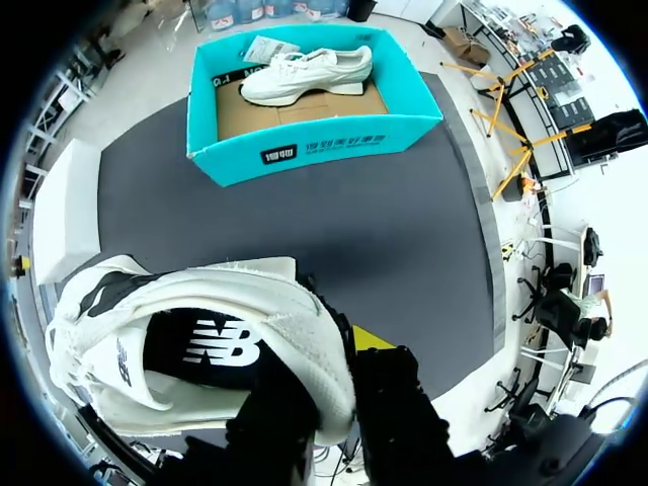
- How far is the spot at (379, 264) from me, looking through this camera? A rough figure will do.
- In this image, the depth of the spot at (379, 264) is roughly 0.42 m.
- At what distance from the camera does the spot at (479, 151) appear? A rough figure will do.
- The depth of the spot at (479, 151) is 1.45 m.
- Find the difference in distance from the camera, the spot at (496, 138) versus the spot at (470, 286). A rough figure will do.
- Depth-wise, the spot at (496, 138) exceeds the spot at (470, 286) by 1.05 m.
- please estimate depth for the spot at (410, 281)
A rough figure will do.
- The z-distance from the camera to the spot at (410, 281) is 0.44 m.
- Compute the norm of the vector from the spot at (479, 151) to the spot at (394, 83). A rough figure will do.
- The estimated distance from the spot at (394, 83) to the spot at (479, 151) is 1.66 m.
- What is the distance between the camera and the spot at (456, 278)? A rough figure will do.
- Along the camera's viewing axis, the spot at (456, 278) is 0.47 m out.
